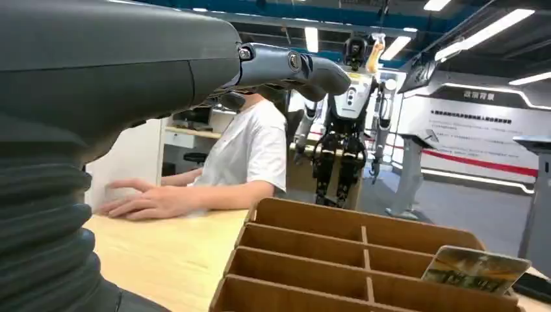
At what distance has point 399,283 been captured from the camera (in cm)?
17.6

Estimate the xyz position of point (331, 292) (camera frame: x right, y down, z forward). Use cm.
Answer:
(3.4, 8.9, 18.3)

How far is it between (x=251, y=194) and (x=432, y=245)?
442 millimetres

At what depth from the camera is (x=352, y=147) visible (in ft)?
6.467

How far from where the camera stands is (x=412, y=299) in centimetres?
17.6

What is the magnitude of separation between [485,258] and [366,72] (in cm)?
176.3

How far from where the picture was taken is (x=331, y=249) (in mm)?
203

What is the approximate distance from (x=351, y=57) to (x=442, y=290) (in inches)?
72.57

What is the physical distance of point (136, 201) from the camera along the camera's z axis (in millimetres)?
474

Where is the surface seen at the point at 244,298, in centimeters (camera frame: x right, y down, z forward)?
(-2.2, 8.7, 17.1)

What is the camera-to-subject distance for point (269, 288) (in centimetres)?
16.8

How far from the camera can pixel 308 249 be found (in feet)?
0.673

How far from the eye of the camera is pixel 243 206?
0.602 metres

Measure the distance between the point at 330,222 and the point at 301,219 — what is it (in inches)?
0.92

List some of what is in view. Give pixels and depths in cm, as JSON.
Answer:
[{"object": "box", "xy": [337, 228], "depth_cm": 22.4}]
